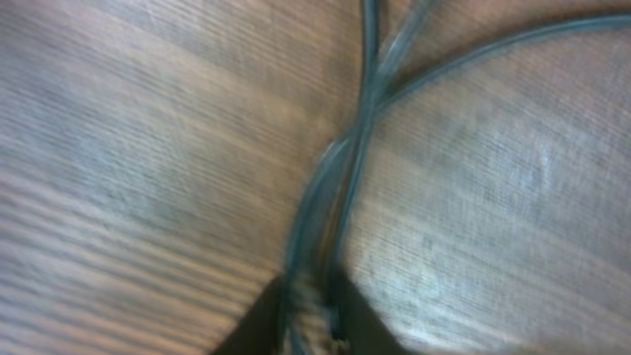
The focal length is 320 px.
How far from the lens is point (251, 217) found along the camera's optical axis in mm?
86

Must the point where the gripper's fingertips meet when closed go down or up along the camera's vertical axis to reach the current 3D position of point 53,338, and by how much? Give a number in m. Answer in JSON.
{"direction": "down", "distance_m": 0.018}

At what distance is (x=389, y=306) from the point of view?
3.82 inches

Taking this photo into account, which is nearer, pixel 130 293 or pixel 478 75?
pixel 478 75

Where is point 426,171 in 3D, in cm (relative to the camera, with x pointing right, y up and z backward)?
(2.9, 0.1, -8.1)

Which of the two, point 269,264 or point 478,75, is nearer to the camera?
point 478,75

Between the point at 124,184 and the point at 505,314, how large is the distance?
0.383 ft

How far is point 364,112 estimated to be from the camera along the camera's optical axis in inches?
2.96

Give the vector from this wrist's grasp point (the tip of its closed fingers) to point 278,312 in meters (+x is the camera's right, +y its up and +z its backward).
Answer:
(-0.008, 0.003, 0.020)

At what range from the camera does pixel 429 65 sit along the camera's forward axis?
0.071 m

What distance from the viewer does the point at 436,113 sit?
7.5cm

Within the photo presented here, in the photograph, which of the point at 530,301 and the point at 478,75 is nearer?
the point at 478,75

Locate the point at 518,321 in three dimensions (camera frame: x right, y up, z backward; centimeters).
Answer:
(6.4, -4.5, -9.9)

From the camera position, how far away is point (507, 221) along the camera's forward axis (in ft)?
0.281

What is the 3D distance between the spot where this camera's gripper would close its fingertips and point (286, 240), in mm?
20

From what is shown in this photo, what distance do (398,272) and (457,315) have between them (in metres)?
0.026

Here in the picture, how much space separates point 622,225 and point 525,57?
0.184ft

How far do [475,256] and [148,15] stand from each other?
0.102m

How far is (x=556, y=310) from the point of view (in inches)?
3.81

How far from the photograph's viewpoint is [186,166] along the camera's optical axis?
0.081m

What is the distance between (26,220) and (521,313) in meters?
0.147

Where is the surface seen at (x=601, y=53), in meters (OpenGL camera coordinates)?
(0.064, 0.027, -0.070)

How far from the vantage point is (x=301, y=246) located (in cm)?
8.9

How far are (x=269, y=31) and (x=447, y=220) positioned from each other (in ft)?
0.213

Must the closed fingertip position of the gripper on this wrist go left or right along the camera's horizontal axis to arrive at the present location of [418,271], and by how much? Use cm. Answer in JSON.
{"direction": "right", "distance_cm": 3.1}
